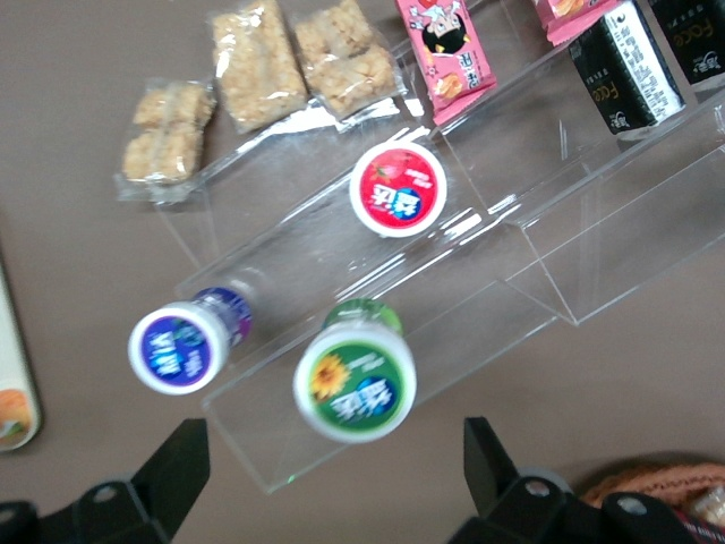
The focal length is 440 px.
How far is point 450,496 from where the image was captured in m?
0.45

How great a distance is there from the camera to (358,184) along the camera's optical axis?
0.818 ft

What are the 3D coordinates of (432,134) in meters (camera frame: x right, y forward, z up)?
(0.059, 0.400, 0.127)

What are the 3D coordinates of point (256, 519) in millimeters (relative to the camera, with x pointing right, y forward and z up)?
(-118, 462, -264)

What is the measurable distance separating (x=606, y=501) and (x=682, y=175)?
418 millimetres

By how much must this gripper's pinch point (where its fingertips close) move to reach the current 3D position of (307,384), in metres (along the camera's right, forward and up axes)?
(-0.018, 0.045, 0.002)

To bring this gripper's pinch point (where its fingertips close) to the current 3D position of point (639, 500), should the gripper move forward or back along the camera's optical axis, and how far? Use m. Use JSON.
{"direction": "back", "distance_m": 0.066}

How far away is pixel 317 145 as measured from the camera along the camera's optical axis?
0.41 metres

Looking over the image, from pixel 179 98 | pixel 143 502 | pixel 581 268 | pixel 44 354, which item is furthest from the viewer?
pixel 44 354

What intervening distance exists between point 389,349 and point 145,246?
330 millimetres

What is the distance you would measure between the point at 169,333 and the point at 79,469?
1.064 feet

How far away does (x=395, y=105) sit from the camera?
1.300 ft

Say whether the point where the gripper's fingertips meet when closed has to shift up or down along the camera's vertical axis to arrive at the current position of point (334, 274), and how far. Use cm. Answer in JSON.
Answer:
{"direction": "up", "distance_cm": 5.1}

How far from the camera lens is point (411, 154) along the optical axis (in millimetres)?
244

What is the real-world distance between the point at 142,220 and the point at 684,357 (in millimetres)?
550

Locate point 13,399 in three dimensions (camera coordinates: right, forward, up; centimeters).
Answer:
(-35.7, 43.5, -12.8)

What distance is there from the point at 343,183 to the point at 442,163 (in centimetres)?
9.4

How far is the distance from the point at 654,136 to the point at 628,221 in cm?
15.8

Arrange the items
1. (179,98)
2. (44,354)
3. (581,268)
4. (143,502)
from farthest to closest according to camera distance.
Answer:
(44,354) → (581,268) → (179,98) → (143,502)

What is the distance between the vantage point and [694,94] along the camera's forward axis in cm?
30.7

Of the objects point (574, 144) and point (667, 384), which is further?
point (667, 384)

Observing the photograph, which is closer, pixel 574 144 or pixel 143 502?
pixel 143 502

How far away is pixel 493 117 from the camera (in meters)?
0.40

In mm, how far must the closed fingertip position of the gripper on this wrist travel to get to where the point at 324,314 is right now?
275

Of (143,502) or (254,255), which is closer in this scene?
(143,502)

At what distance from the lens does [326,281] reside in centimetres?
42.4

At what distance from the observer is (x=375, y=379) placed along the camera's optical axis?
0.20 m
